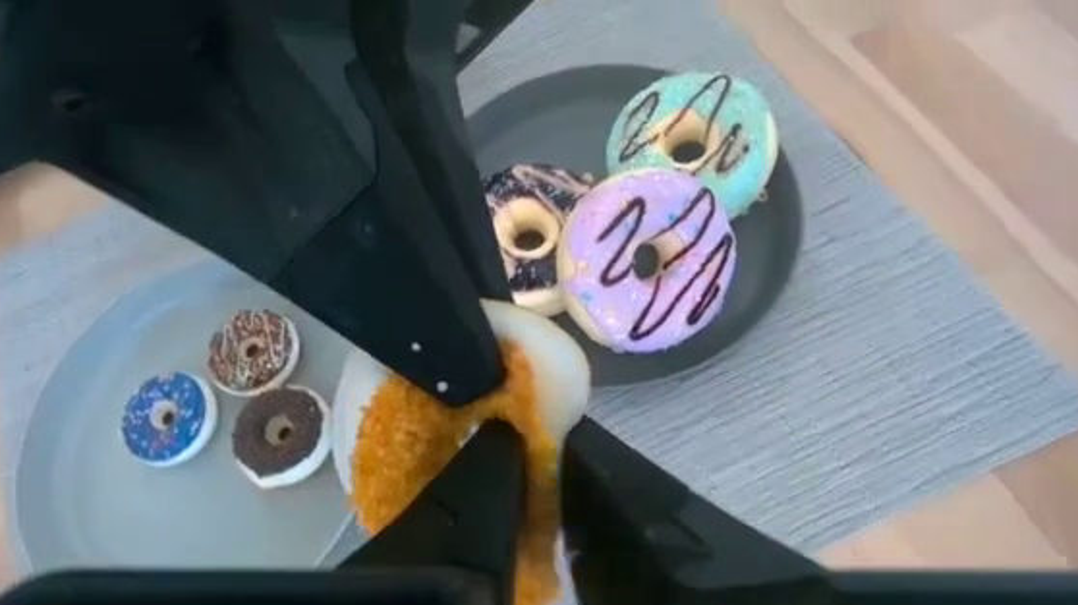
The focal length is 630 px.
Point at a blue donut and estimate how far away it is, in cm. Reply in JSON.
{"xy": [696, 116], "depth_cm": 31.3}
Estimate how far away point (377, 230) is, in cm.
8.9
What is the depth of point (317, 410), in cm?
30.5
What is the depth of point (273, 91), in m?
0.09
